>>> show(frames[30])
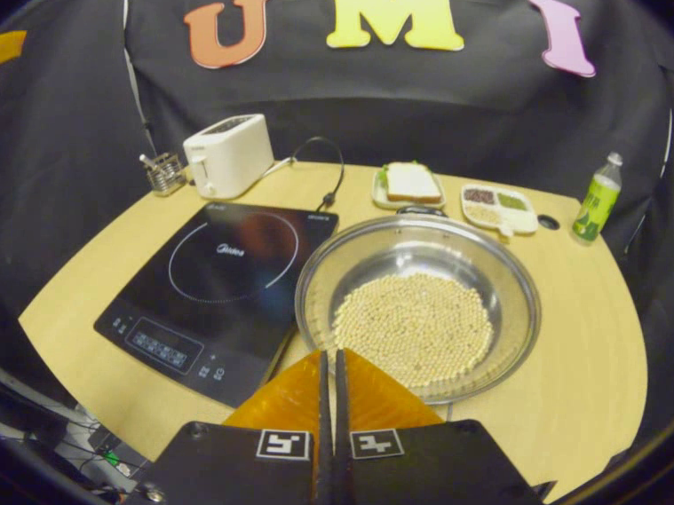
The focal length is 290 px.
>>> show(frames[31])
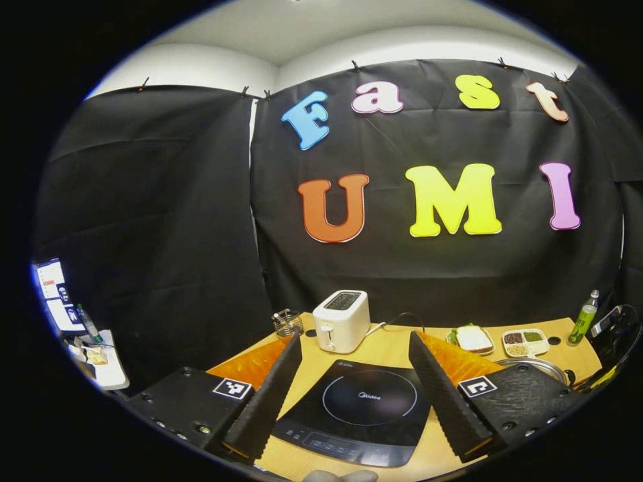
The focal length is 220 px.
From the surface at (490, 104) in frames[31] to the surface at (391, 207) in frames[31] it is 0.686 metres.
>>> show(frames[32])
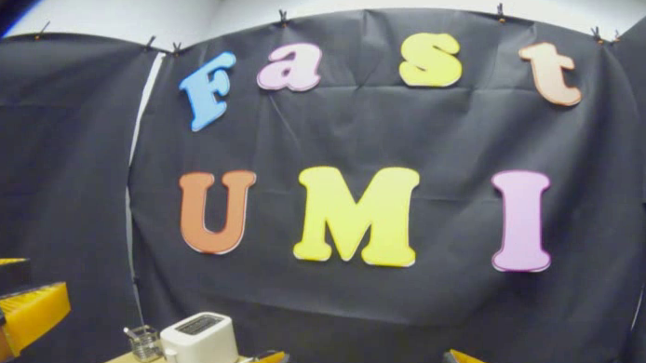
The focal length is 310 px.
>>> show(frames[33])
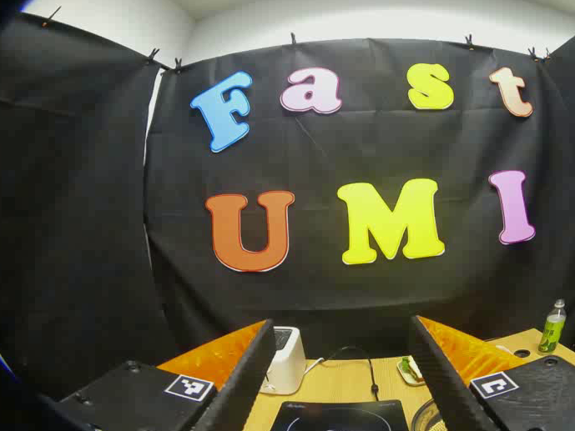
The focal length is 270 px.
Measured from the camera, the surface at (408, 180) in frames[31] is 0.688 metres away.
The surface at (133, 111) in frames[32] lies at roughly 1.017 metres from the camera.
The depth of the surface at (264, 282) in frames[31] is 1.013 metres.
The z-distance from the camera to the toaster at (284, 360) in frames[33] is 0.533 metres.
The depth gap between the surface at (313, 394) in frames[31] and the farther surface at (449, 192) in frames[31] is 0.281 metres.
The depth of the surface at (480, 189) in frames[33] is 0.721 metres.
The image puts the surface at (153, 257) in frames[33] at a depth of 0.925 metres.
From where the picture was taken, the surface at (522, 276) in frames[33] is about 0.615 metres away.
